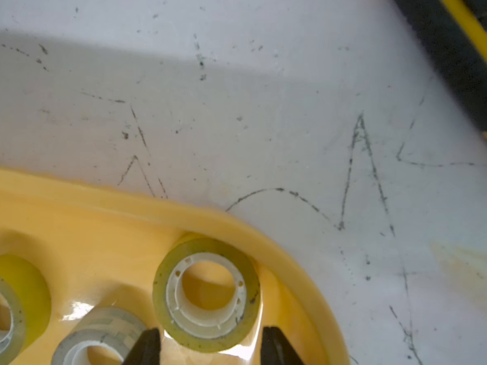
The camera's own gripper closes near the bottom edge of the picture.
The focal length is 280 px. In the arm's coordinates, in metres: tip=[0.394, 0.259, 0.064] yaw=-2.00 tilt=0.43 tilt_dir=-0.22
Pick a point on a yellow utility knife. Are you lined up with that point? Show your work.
Yellow utility knife: at (484, 68)
Spot straight below the gripper: (216, 292)
Error right in the picture ≈ 0.101 m
Error up in the picture ≈ 0.092 m
Picture right, in the arm's axes = (cos(yaw), sin(yaw)) = (cos(-2.00), sin(-2.00)) = (-0.416, -0.909)
Picture up, in the arm's axes = (-sin(yaw), cos(yaw)) = (0.909, -0.416)
Move = error right × picture right + error up × picture up = 0.101 × (-0.416, -0.909) + 0.092 × (0.909, -0.416) = (0.042, -0.130) m
Target = tip + move = (0.394, 0.259) + (0.042, -0.130) = (0.436, 0.129) m
Distance to move = √(0.042² + (-0.130)²) = 0.137 m
Lined up (within 0.02 m)? 0.137 ≥ 0.02, so no
